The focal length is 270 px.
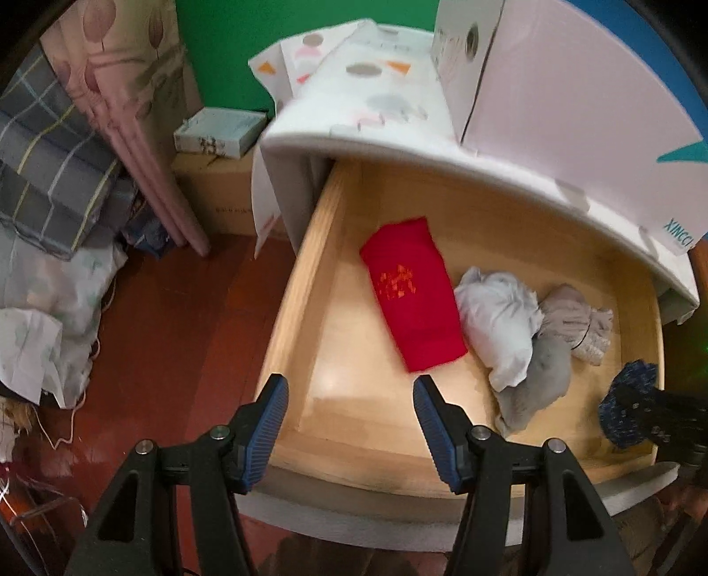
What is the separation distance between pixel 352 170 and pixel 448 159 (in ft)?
0.37

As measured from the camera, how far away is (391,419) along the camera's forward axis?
0.20m

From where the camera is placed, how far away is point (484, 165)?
123 millimetres

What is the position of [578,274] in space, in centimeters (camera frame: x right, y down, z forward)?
(28.8, -3.7, 25.2)

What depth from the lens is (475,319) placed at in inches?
7.90

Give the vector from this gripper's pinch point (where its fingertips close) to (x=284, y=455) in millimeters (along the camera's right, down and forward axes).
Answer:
(-36, 50, 2)

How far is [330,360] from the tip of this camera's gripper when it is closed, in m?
0.09

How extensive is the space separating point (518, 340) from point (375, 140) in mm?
174

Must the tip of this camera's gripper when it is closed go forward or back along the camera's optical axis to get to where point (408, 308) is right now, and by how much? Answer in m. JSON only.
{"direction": "forward", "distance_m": 0.069}

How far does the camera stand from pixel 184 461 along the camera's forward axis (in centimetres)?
6.3

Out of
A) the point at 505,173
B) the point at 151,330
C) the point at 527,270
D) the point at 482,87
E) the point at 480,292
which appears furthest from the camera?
the point at 151,330

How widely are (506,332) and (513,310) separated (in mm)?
23

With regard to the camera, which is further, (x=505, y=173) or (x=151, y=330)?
(x=151, y=330)

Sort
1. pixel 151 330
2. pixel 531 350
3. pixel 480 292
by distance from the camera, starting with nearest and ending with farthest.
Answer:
pixel 531 350 → pixel 480 292 → pixel 151 330

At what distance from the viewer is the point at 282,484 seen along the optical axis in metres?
0.11

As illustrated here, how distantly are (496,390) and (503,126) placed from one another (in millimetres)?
193

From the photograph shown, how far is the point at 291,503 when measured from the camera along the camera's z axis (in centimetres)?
9.1

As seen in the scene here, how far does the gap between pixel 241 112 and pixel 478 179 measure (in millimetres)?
574

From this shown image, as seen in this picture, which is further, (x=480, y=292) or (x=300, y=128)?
(x=480, y=292)

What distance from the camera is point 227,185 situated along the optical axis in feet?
1.49

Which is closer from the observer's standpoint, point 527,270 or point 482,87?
point 482,87

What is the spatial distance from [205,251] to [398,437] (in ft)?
1.94

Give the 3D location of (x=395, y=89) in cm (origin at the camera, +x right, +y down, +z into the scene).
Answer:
(3.4, -15.8, 15.2)

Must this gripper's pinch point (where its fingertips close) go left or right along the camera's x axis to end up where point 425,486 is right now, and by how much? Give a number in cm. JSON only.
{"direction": "right", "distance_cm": 4.3}

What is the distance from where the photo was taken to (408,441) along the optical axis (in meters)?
0.20

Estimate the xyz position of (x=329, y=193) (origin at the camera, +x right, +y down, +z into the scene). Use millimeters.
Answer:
(-15, -84, 195)

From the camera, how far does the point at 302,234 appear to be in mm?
232
